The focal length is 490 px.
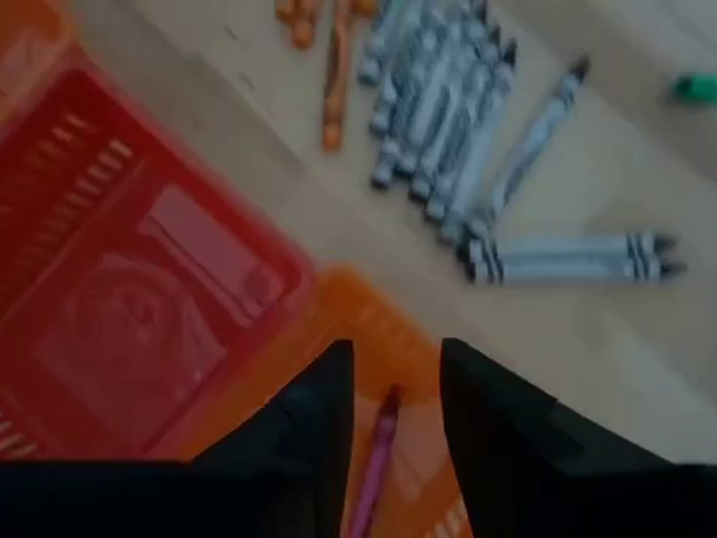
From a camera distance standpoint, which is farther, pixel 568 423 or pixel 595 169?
pixel 595 169

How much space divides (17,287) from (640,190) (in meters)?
0.27

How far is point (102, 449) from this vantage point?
207 mm

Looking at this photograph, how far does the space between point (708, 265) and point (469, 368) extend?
0.563 ft

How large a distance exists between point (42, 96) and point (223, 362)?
4.67 inches

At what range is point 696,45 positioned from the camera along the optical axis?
0.21 meters

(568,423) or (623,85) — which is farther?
(623,85)

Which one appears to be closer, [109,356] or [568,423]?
[568,423]

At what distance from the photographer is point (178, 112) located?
0.22 meters

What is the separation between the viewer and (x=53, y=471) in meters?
0.03

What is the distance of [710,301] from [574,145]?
8.6 cm

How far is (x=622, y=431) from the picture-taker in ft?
0.66

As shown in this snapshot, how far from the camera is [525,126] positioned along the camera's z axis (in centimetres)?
20.9

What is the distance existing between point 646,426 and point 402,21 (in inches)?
7.89

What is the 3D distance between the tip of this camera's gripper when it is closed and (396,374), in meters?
0.10

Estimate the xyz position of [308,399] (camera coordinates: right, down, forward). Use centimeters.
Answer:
(-0.8, 2.0, 7.3)

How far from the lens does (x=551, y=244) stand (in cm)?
19.9

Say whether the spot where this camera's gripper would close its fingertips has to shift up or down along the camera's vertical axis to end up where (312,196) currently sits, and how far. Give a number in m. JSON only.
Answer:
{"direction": "up", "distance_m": 0.050}

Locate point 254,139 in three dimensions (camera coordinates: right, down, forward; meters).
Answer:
(-0.046, -0.057, 0.214)

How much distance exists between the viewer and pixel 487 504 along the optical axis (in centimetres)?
8.1

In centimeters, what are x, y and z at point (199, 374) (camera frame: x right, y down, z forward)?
(-6.8, 4.5, 20.7)

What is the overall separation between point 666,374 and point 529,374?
5.6cm

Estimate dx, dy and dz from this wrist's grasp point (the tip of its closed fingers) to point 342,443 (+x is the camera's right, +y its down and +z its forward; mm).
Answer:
(-12, 10, -29)

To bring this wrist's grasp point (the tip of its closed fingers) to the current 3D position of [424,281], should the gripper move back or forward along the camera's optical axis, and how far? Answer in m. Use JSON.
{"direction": "forward", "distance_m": 0.098}

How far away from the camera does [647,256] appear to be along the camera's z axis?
197 millimetres
